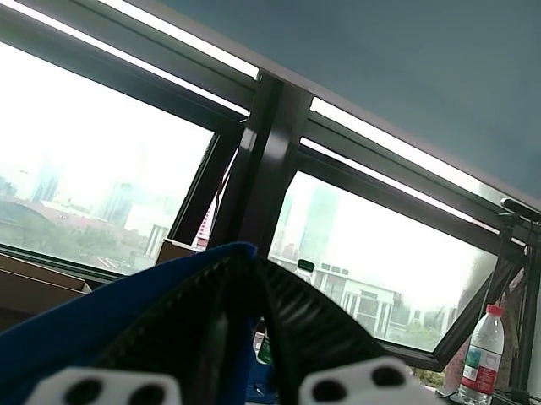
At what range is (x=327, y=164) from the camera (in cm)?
90.9

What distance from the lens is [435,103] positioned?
650mm

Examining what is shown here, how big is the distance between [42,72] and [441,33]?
2.579 feet

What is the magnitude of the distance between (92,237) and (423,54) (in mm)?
782

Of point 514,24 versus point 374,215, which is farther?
point 374,215

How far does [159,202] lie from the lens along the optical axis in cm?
90.8

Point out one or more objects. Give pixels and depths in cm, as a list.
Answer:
- bottle [482, 355]: 96.5 cm

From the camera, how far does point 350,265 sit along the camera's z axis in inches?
41.76

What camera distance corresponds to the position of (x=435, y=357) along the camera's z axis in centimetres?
116.8

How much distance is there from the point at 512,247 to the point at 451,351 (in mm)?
362

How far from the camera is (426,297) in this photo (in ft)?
3.774

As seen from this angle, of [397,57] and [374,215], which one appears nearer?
[397,57]

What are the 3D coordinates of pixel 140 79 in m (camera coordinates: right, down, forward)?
(-0.289, -0.253, 0.784)

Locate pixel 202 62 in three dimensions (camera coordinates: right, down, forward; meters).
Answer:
(-0.152, -0.269, 0.733)

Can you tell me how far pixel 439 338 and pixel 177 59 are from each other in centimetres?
107.8

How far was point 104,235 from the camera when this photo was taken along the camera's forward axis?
2.907 ft

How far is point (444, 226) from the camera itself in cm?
105.8
